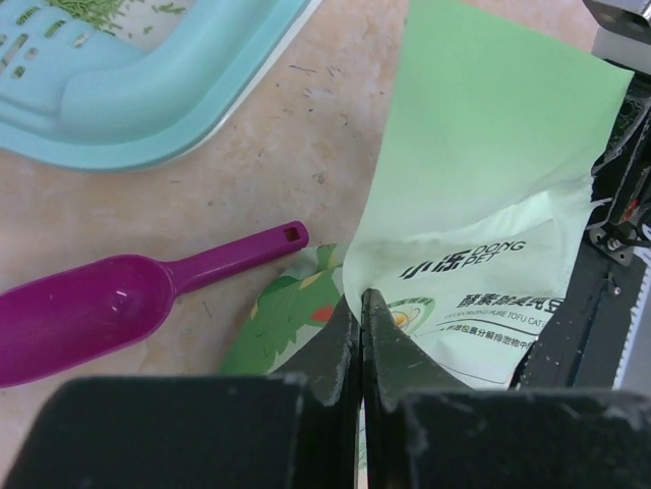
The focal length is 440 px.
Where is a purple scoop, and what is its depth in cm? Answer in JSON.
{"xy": [66, 318], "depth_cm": 27.9}
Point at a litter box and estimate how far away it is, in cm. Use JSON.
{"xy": [97, 101], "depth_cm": 21.7}
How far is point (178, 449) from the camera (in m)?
0.030
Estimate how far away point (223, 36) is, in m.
0.247
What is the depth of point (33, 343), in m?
0.259
